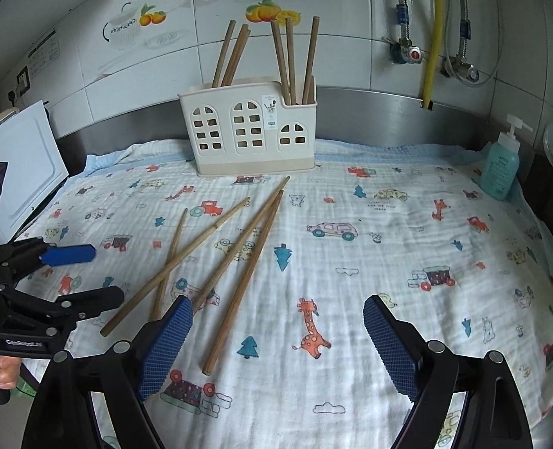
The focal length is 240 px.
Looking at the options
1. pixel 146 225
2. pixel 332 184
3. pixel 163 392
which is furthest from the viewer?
pixel 332 184

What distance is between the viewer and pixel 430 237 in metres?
0.243

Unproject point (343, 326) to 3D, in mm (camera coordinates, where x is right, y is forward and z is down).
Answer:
(54, 177, 82)

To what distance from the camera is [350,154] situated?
0.416 meters

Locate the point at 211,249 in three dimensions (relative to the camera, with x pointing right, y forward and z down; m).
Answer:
(-0.069, 0.251, 0.026)

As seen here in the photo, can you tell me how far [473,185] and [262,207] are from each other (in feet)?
1.257

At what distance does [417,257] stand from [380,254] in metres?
0.042

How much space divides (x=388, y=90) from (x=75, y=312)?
0.558m

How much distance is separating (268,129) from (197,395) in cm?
31.9

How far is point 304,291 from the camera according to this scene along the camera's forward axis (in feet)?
0.677

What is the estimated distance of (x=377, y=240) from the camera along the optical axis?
0.247 metres

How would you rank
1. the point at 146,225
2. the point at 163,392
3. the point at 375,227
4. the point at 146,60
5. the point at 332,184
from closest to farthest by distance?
1. the point at 163,392
2. the point at 375,227
3. the point at 146,225
4. the point at 332,184
5. the point at 146,60

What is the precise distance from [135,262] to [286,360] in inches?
7.80

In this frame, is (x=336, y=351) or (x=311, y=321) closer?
(x=336, y=351)

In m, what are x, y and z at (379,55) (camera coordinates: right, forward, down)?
(0.195, 0.345, -0.324)

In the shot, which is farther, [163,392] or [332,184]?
[332,184]

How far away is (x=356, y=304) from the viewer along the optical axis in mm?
192

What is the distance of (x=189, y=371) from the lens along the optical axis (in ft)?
0.498

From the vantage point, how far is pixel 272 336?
0.175 m

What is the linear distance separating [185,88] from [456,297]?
56.0 cm

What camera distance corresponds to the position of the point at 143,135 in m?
0.461

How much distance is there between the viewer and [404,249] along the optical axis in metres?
0.233

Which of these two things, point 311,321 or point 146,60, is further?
point 146,60
